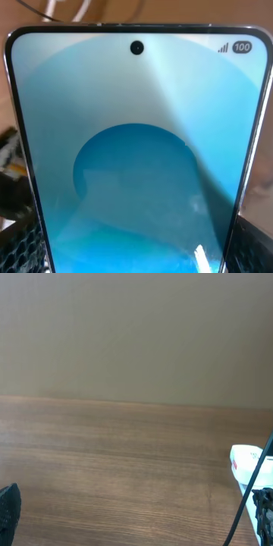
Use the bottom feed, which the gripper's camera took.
The axial distance from the jaws to the socket seen at [253, 460] is 20cm.
Relative to the end effector, the socket seen at [253, 460] falls on the right.
